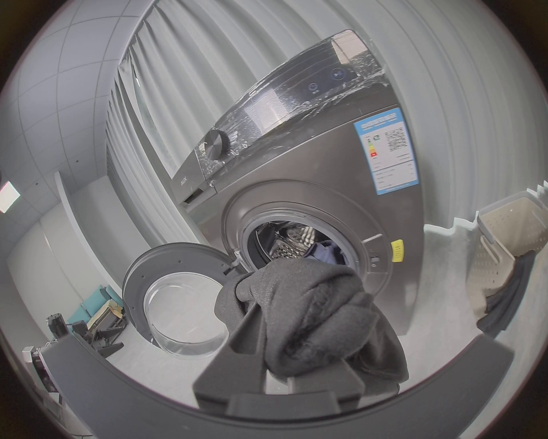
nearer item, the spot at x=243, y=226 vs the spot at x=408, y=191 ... The spot at x=408, y=191.
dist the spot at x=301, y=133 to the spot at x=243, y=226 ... 0.265m.
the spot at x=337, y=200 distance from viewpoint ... 0.236m.
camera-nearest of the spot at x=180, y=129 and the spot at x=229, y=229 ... The spot at x=229, y=229.
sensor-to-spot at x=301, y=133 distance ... 0.194m.
